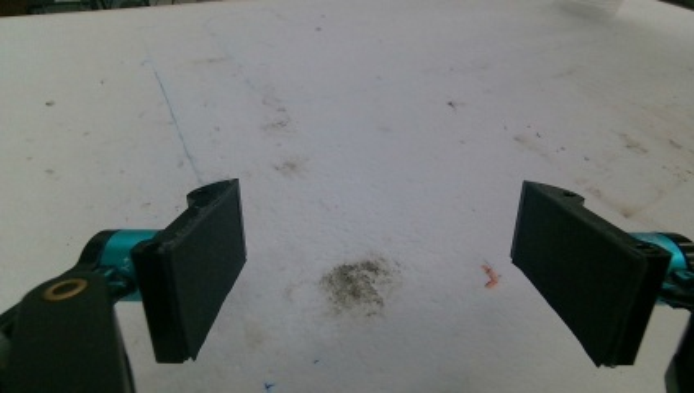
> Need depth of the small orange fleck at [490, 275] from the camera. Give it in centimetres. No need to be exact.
15 cm
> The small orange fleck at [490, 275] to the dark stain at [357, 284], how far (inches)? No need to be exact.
2 in
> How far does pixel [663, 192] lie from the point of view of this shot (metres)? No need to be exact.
0.20 m
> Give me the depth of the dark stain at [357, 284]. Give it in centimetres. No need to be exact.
14 cm
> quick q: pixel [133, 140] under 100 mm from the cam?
nope
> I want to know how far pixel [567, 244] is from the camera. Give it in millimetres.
82 mm
